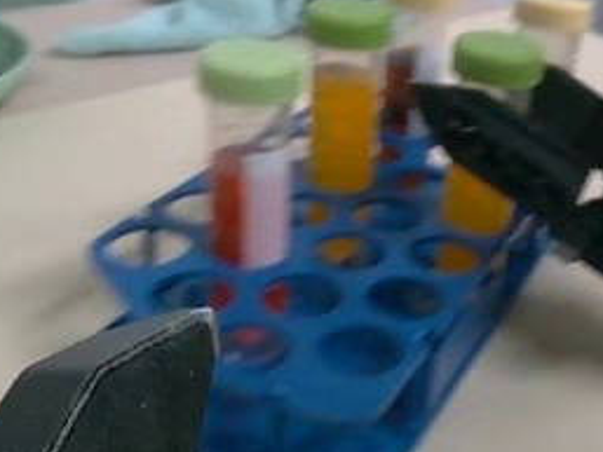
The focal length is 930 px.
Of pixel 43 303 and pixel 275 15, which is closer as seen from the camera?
pixel 43 303

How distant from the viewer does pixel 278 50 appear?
1.037 feet

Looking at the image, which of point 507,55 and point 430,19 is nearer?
point 507,55

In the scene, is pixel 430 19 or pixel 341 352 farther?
pixel 430 19

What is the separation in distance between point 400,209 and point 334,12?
0.08 metres

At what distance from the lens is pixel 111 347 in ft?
0.27

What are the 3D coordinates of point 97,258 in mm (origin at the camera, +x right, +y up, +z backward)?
(-69, -12, -333)

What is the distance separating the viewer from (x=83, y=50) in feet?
2.17

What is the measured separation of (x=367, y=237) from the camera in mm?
355

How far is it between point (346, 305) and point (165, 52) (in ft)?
1.35

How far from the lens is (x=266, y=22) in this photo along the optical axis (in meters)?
0.71

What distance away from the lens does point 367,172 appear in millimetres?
387

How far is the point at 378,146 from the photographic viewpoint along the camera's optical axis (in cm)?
42.8

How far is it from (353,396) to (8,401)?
0.657ft

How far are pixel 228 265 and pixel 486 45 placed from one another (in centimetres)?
12.1

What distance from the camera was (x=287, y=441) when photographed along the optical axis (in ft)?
0.93

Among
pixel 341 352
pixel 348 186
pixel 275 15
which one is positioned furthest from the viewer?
pixel 275 15

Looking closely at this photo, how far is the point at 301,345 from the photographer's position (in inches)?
11.55

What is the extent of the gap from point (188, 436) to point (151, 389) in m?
0.01

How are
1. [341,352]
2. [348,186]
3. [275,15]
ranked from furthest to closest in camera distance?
1. [275,15]
2. [348,186]
3. [341,352]

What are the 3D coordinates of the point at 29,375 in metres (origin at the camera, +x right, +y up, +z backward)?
(-0.022, -0.012, -0.080)

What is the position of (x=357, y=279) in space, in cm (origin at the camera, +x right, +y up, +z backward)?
(2.0, -1.9, -32.7)

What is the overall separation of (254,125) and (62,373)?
232mm
